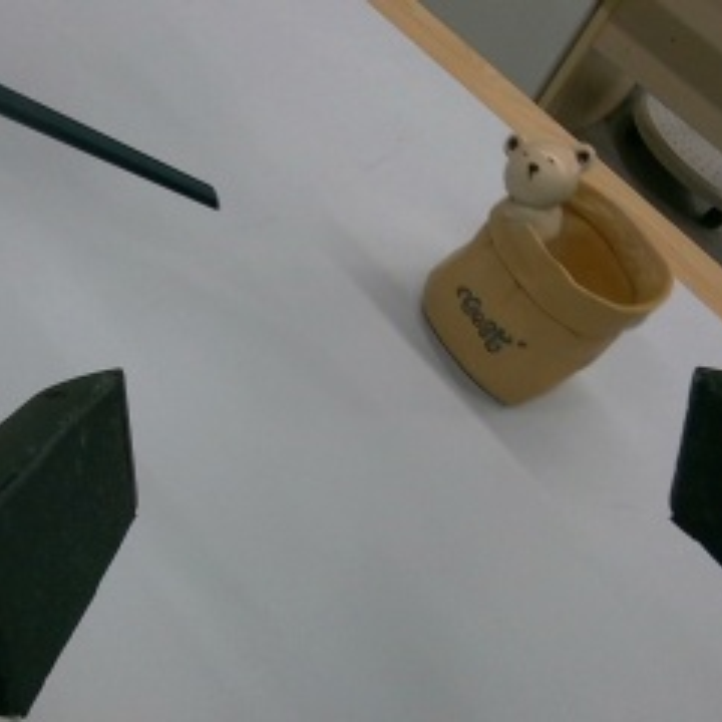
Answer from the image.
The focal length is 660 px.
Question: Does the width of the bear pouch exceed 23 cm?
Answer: No

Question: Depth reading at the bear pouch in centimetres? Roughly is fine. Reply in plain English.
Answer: 26 cm.

